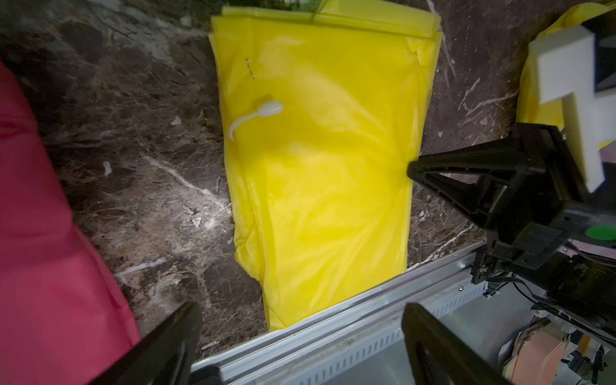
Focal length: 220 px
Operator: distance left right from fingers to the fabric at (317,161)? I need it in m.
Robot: 0.012 meters right
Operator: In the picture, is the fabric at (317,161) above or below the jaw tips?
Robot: above
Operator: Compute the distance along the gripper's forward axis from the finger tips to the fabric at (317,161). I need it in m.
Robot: about 0.097 meters
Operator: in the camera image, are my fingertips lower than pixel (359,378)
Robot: no
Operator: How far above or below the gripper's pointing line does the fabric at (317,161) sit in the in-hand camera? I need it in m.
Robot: 0.032 meters up
